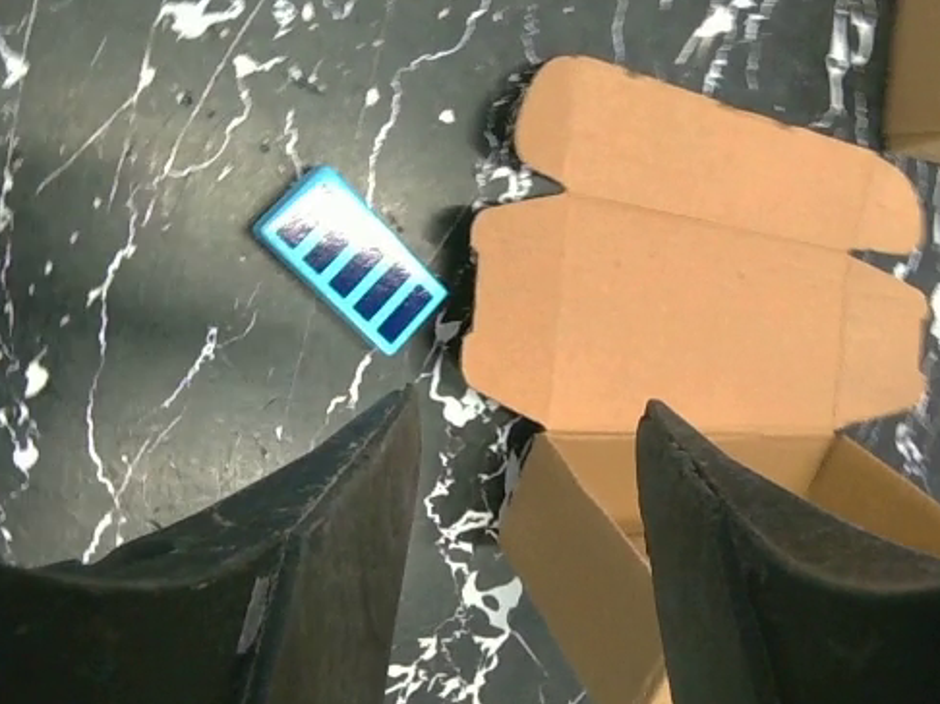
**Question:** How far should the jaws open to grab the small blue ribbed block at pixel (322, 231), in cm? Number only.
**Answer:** 3.0

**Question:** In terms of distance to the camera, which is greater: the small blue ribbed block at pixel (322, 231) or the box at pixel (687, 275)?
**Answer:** box

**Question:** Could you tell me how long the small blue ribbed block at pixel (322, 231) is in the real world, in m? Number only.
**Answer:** 0.058

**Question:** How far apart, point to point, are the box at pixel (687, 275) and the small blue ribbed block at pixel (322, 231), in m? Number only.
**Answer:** 0.161

